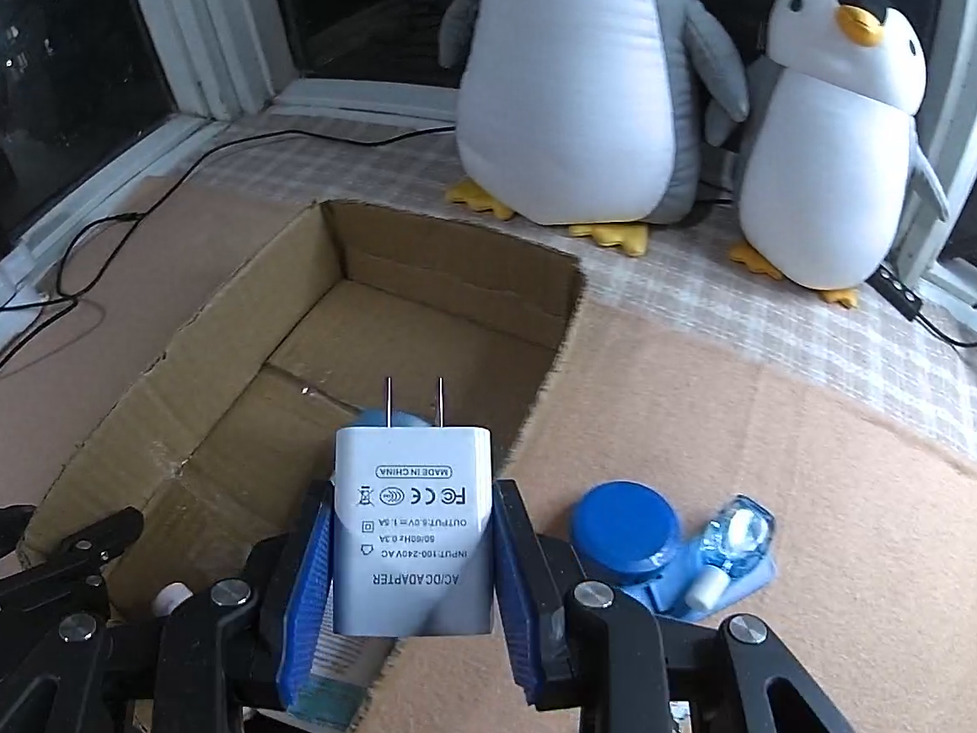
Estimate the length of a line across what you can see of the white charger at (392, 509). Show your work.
True size ≈ 3.2 cm
Endpoints: (335, 509), (491, 509)
Size in the image = 491 - 335 = 156 px
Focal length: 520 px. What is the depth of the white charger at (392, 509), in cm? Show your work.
Distance = focal length · true size / size in the image = 520 · 3.2 / 156 = 10.7 cm
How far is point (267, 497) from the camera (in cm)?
24.5
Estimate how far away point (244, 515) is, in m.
0.239
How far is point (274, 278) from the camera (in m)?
0.282
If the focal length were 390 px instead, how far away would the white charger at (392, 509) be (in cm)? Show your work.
Distance = focal length · true size / size in the image = 390 · 3.2 / 156 = 8.0 cm
